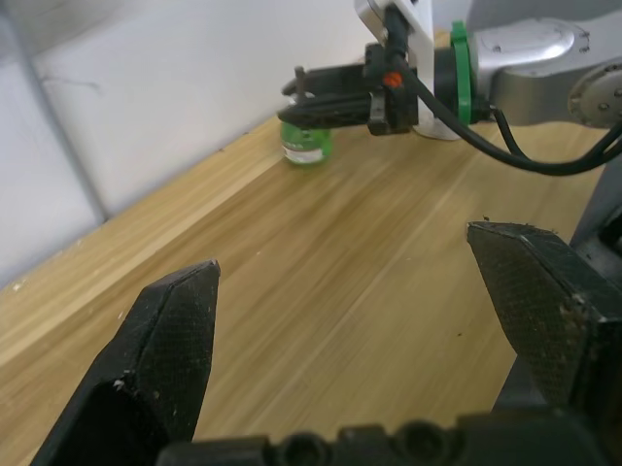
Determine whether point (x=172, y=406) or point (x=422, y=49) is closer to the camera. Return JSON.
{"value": "point (x=172, y=406)"}
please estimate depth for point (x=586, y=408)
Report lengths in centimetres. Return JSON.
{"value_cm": 6.2}
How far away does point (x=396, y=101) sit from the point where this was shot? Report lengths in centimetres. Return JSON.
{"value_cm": 24.7}
